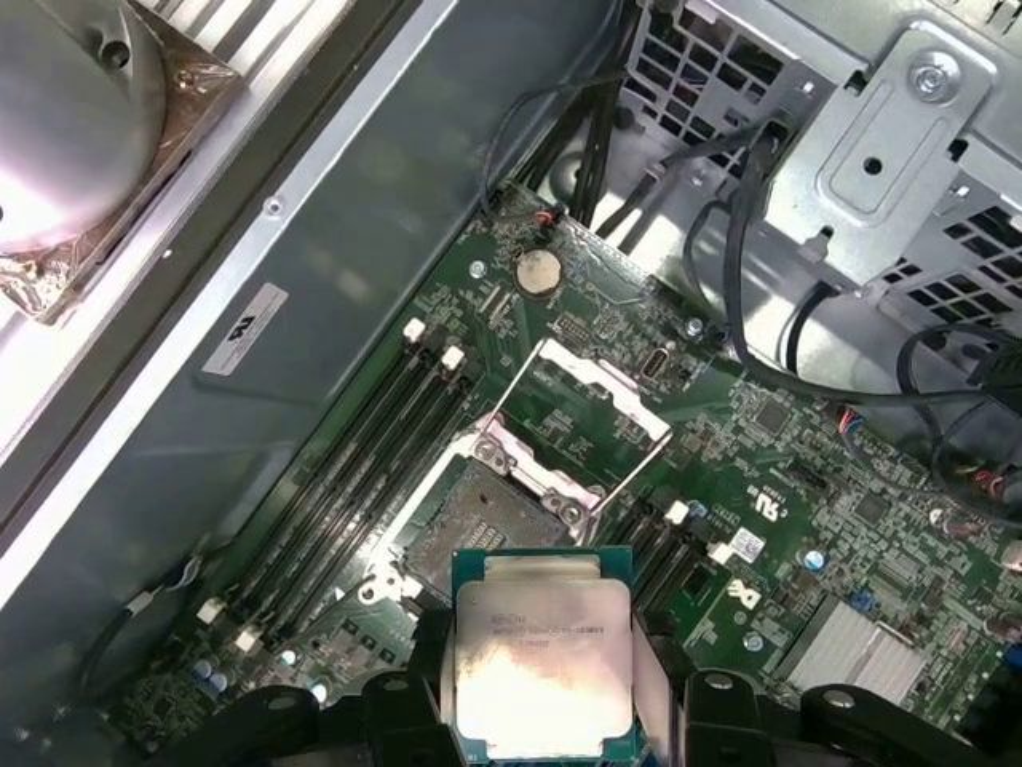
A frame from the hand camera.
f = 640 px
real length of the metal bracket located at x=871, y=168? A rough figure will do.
About 9 centimetres.
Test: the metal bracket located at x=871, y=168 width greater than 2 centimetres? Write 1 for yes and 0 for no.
1
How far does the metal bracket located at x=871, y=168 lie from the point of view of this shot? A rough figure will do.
About 21 centimetres.
